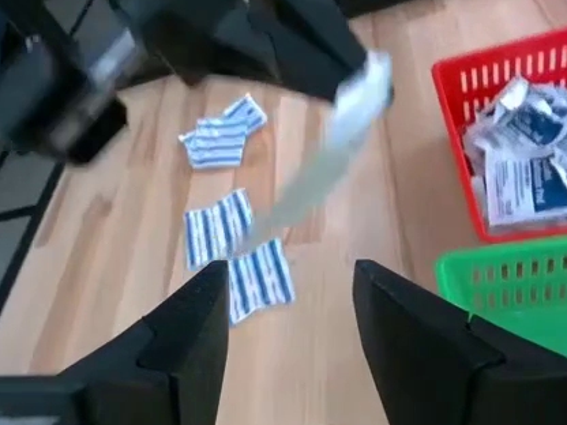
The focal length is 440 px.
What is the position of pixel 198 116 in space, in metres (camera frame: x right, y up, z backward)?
(-0.094, 0.106, -0.483)

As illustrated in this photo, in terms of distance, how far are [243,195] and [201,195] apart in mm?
46

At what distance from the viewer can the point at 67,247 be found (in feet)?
1.413

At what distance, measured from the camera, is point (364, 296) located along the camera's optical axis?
9.9 centimetres

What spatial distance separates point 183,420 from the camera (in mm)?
64

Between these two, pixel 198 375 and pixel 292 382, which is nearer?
pixel 198 375

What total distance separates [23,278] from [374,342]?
17.07 inches

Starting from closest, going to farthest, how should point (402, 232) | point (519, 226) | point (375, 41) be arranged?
1. point (519, 226)
2. point (402, 232)
3. point (375, 41)

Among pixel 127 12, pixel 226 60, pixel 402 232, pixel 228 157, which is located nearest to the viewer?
pixel 127 12

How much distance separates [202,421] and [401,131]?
1.085 feet

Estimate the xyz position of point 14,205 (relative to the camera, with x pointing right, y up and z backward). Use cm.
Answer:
(-131.9, 3.7, -209.1)

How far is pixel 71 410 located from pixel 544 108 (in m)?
0.300

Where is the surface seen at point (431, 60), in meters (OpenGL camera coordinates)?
(0.134, 0.138, -0.408)

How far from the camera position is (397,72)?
0.414 metres

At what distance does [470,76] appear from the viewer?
0.321 meters

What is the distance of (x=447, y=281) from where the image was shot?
0.227 meters

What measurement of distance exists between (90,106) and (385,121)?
0.910ft

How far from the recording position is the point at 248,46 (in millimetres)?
140

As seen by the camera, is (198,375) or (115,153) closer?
(198,375)

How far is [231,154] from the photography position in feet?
1.389

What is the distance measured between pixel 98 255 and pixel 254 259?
0.540 ft

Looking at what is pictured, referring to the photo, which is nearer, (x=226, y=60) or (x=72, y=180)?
(x=226, y=60)

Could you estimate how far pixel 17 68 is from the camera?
0.437 ft
